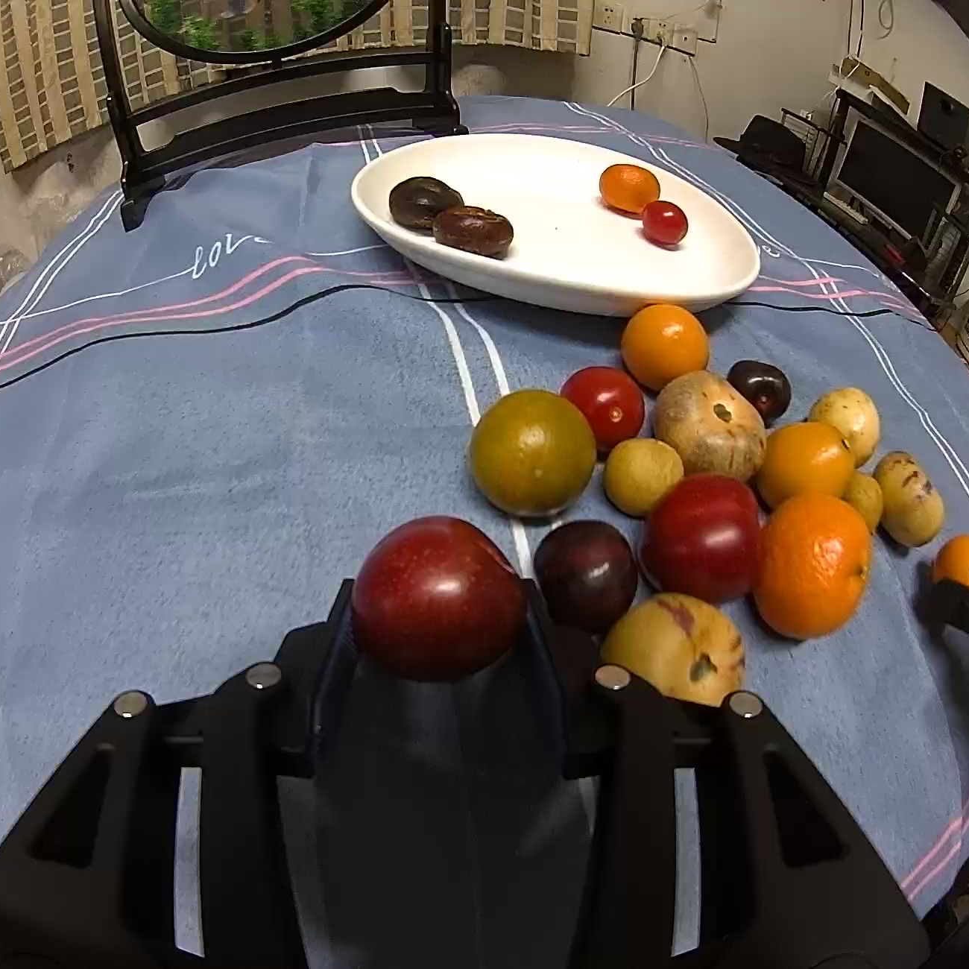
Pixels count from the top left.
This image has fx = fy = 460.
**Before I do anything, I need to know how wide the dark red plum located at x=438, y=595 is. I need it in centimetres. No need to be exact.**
It's about 4 centimetres across.

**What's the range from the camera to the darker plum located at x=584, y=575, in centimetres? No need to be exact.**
Its depth is about 11 centimetres.

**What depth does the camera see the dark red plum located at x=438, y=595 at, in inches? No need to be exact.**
Roughly 4 inches.

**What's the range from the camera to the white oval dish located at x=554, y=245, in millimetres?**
Around 239 millimetres.

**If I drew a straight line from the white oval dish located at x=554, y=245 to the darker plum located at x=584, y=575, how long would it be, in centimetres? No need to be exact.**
I'd say 21 centimetres.

